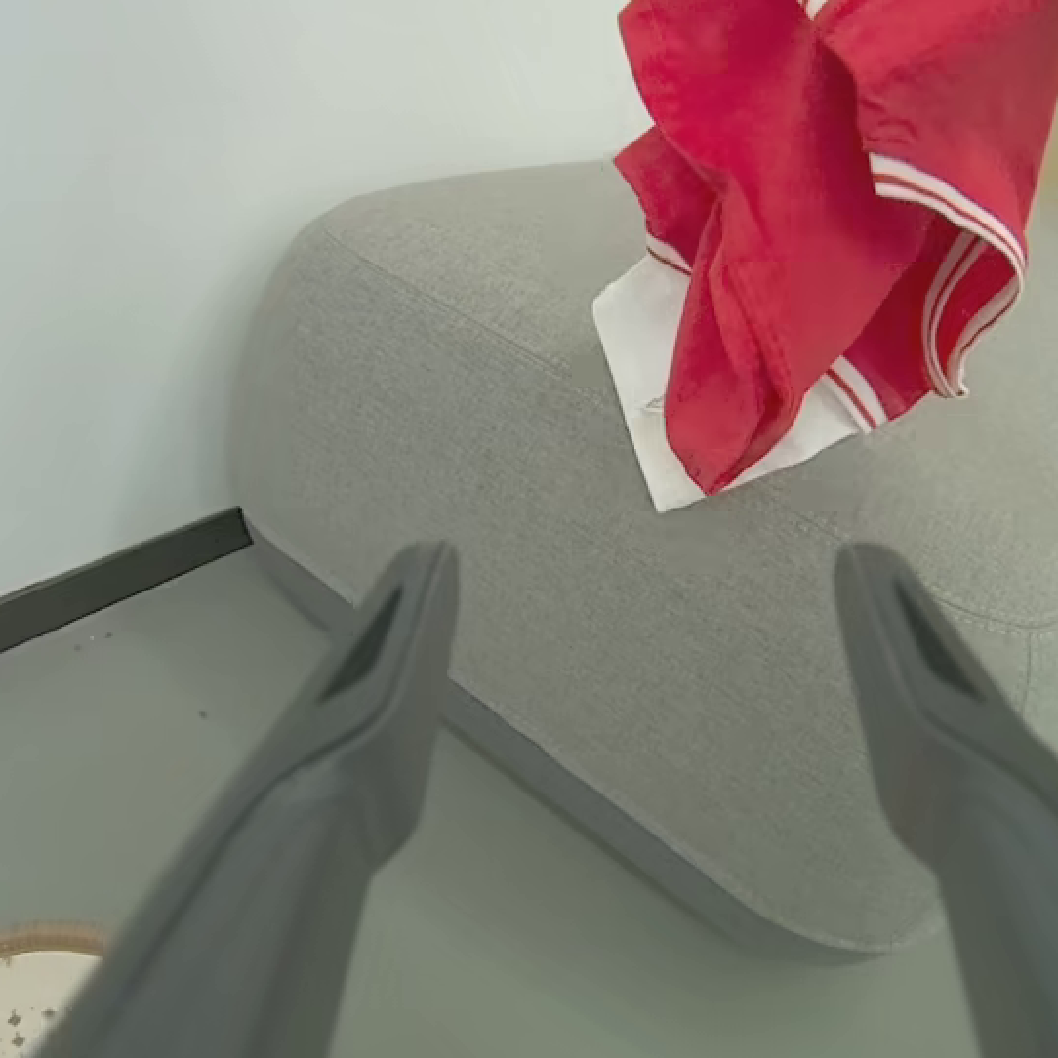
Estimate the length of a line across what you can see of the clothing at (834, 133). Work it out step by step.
Physical size ≈ 16.1 cm
Opposite edges: (637, 83), (1037, 186)
Apparent size = √((1037 − 637)² + (186 − 83)²) = 413 px
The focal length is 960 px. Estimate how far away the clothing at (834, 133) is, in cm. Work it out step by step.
Depth = focal length × physical size / apparent size = 960 × 16.1 / 413 = 37.4 cm
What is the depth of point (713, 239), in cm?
39.1
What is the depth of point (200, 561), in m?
0.764
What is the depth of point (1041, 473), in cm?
52.9
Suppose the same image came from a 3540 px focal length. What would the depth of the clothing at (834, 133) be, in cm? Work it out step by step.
Depth = focal length × physical size / apparent size = 3540 × 16.1 / 413 = 138.0 cm
